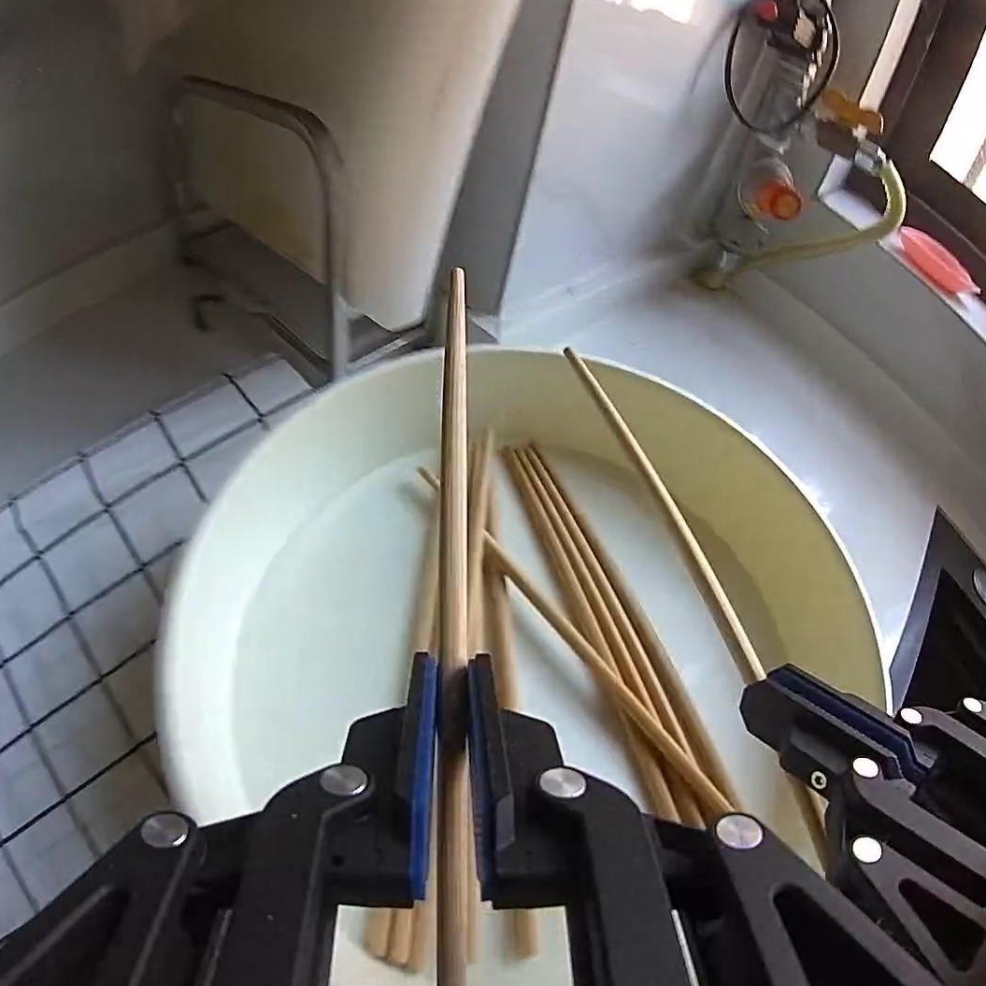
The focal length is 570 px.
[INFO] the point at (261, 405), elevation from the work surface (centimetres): 3.0
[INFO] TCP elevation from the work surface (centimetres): 12.0
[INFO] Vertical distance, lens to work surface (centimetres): 24.8
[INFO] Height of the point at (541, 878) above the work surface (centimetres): 16.9
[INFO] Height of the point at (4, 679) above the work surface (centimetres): 0.0
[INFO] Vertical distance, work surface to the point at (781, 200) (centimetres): 13.3
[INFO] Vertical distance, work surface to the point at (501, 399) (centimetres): 5.3
